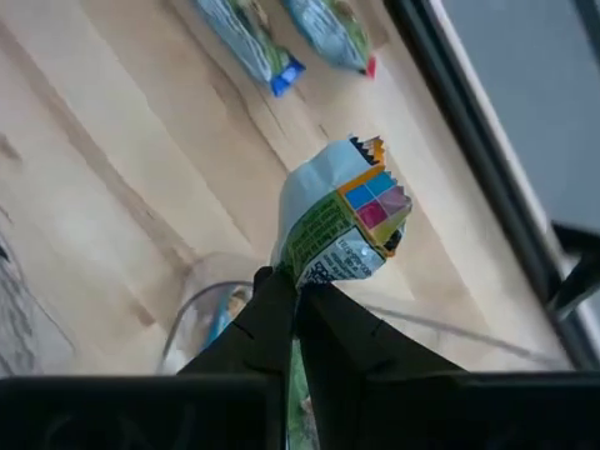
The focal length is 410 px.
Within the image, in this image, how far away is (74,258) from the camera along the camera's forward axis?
26.7cm

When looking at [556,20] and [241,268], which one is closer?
[241,268]

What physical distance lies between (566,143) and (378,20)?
1.113 metres

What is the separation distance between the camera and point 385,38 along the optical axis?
12.21 inches

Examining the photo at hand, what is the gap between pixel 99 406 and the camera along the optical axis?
0.034 metres

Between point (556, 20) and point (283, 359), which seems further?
point (556, 20)

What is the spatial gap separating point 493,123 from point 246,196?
0.205 metres

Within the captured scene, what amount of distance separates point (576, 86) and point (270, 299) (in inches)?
54.61

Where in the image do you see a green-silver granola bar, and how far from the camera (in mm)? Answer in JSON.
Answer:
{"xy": [348, 225], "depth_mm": 94}

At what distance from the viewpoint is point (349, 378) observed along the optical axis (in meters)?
0.066

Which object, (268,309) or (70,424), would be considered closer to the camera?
(70,424)

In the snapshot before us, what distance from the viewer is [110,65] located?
0.842ft

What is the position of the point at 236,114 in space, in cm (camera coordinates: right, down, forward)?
(-4.5, -7.9, 28.6)

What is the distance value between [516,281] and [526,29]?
37.22 inches

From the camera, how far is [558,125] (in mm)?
1161

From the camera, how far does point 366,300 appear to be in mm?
340

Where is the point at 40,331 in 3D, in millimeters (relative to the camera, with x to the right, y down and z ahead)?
(-180, 74, 266)

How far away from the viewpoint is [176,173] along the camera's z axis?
0.280 m
